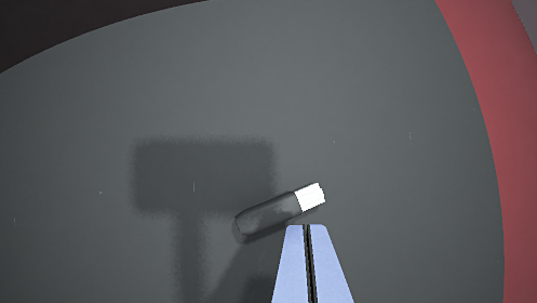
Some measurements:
Which direction, left or right, aligns the end effector with point 240,92?
A. left
B. right
Answer: A. left
Measure the sideways offset of the plug from the jaws. (Unit: mm)
Answer: 10 mm to the left
The gripper tips — how far from point 313,215?
A. 39 mm
B. 61 mm
Answer: B. 61 mm
Suppose you drive the end effector forward by 220 mm. Would you still come up short of point 240,92?
A. No
B. Yes
Answer: A. No
distance from camera to the plug?
A. 70 mm
B. 137 mm
C. 532 mm
D. 270 mm
Answer: B. 137 mm
How far is point 240,92 displaced vertically from the end effector's aim, in the end effector frame?
A. 25 mm up
B. 25 mm down
Answer: A. 25 mm up
